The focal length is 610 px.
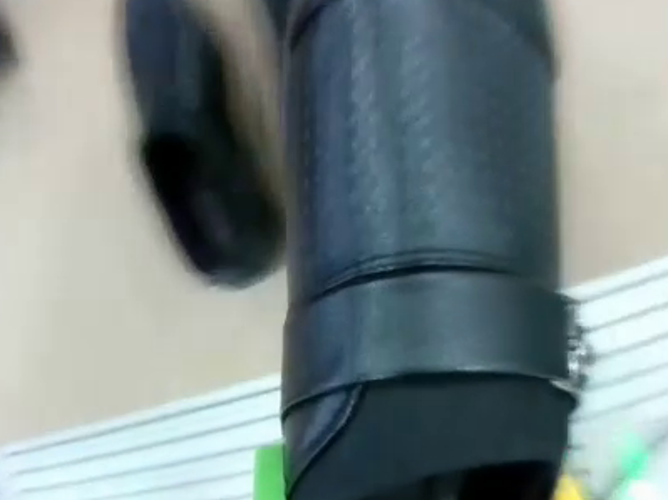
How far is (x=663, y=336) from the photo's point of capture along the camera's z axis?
550 mm

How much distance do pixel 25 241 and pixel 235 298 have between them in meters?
0.224

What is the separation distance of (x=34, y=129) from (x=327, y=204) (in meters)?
0.487

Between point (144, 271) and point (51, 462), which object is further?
point (51, 462)

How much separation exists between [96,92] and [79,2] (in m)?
0.089

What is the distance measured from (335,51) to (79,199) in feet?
1.455

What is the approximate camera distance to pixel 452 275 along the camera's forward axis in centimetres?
11.6

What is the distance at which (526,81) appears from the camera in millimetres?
139

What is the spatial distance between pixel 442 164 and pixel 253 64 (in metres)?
0.374

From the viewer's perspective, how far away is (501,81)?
0.438 ft

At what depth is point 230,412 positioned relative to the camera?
0.669 meters

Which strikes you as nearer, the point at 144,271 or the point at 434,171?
the point at 434,171

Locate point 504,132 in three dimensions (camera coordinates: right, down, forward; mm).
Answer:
(38, -26, 130)

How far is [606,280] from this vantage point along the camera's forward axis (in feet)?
1.825

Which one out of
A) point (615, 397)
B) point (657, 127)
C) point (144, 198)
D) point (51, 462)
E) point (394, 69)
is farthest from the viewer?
point (51, 462)

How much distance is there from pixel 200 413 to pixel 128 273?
0.236 m

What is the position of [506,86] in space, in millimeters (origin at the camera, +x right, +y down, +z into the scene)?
(40, -38, 134)

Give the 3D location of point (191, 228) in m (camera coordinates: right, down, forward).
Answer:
(-0.098, -0.016, 0.414)

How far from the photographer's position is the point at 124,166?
501mm

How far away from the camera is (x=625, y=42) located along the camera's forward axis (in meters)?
0.402

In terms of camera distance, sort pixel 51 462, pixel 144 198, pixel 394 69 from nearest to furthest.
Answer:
pixel 394 69
pixel 144 198
pixel 51 462

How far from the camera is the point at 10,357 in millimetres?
564

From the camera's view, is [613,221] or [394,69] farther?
[613,221]
